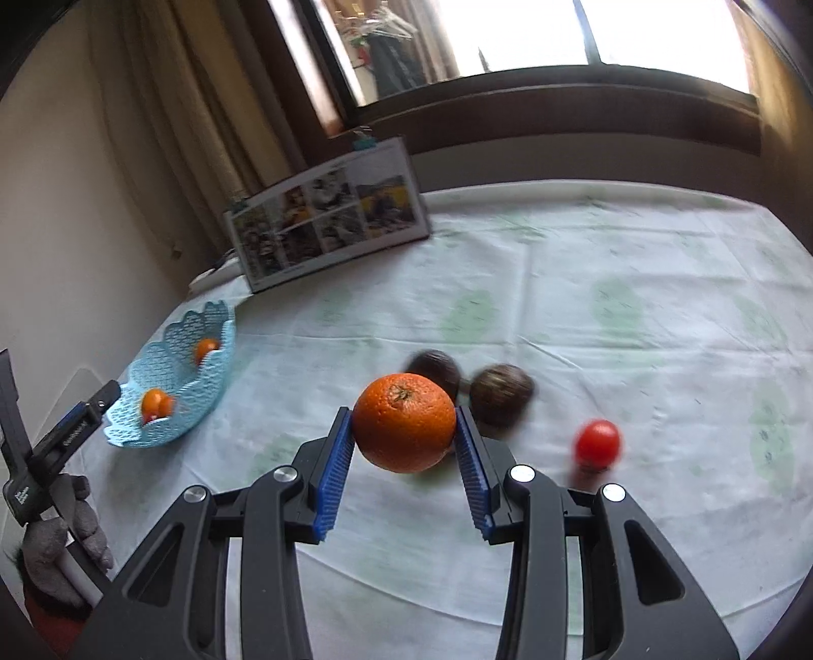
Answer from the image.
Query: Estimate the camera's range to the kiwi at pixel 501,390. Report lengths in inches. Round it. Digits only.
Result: 6
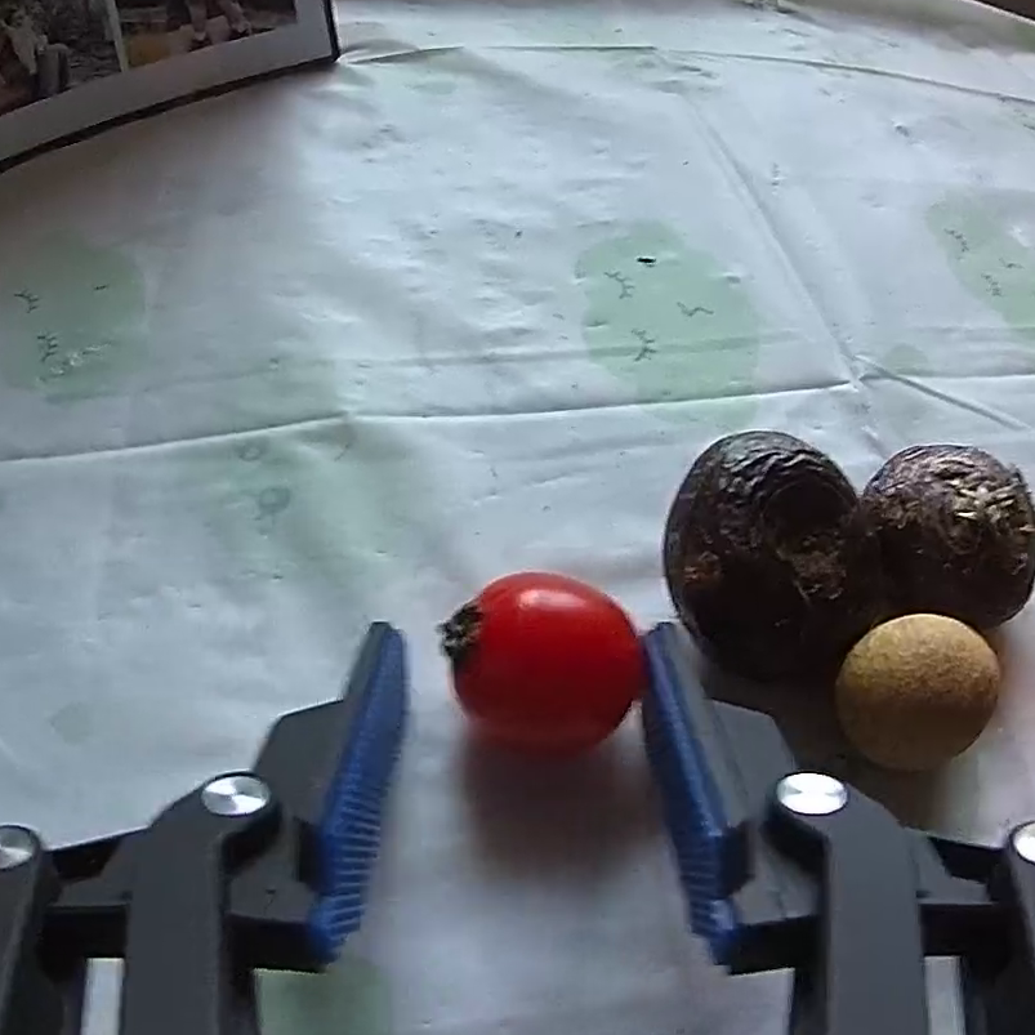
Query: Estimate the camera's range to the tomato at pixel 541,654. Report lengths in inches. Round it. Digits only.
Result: 4
